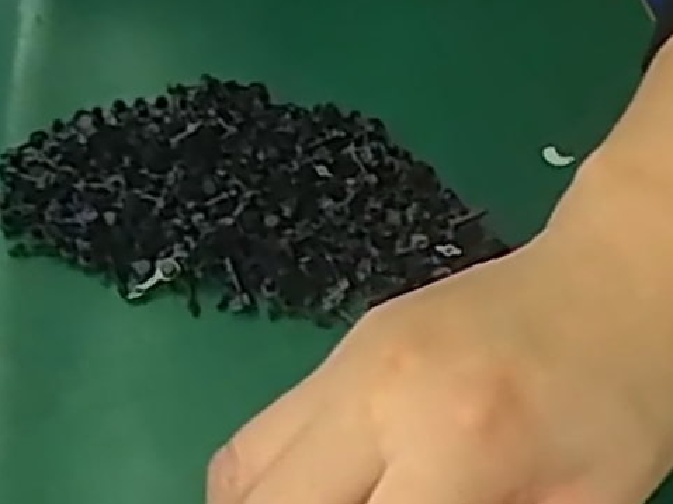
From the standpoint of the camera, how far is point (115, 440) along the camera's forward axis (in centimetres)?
28.8

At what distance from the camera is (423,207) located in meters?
0.332

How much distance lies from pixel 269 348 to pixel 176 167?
0.247ft

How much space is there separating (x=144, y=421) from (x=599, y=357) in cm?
14.0

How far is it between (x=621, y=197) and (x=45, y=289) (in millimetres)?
180

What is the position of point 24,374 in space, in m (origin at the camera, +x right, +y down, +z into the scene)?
(-0.090, 0.035, 0.300)

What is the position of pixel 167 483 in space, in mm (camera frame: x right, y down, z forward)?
(-46, 63, 283)

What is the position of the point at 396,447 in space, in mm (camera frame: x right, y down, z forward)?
(12, 37, 199)

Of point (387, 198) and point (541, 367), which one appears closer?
point (541, 367)

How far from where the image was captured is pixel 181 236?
0.324m

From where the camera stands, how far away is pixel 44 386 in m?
0.298

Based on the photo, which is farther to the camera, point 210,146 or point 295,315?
point 210,146

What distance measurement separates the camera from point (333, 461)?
0.674ft

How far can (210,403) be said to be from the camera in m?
0.299

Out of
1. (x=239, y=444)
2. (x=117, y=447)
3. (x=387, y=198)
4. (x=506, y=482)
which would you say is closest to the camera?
(x=506, y=482)

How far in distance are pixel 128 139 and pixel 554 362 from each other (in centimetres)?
19.6

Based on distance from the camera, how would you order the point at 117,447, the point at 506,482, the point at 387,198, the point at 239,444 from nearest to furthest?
1. the point at 506,482
2. the point at 239,444
3. the point at 117,447
4. the point at 387,198

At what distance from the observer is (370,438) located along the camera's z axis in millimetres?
204

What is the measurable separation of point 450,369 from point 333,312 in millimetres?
112

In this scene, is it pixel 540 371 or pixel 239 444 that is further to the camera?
pixel 239 444

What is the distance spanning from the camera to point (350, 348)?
227mm

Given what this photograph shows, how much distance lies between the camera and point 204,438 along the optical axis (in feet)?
0.959

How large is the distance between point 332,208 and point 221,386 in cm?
6.9
